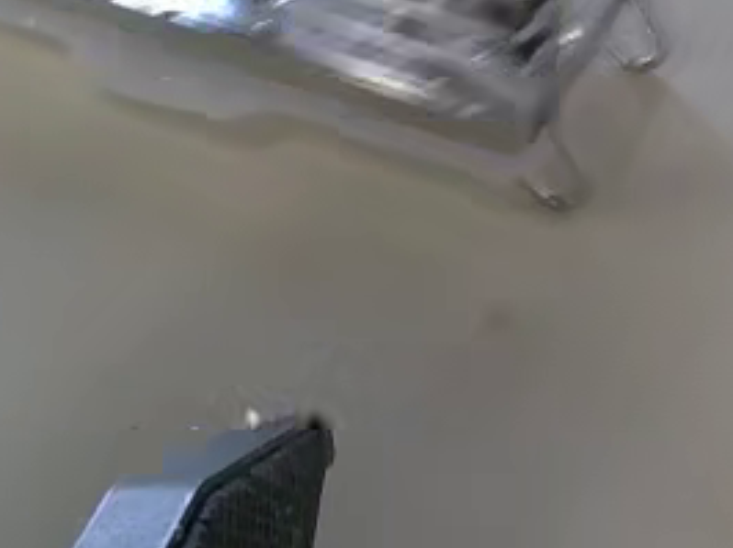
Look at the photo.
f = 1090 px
Question: Guess how far point column 53, row 48 is from the lens.
(A) 32 cm (B) 15 cm
Answer: (A)

Question: Point column 461, row 166 is how far from the camera?
(A) 49 cm (B) 28 cm (C) 15 cm
Answer: (B)

Question: Find the distance between point column 563, row 161 and the camera.
(A) 53 cm (B) 104 cm (C) 27 cm
Answer: (C)

Question: what is distance of point column 152, row 100 to the camera
(A) 30 cm (B) 66 cm
Answer: (A)

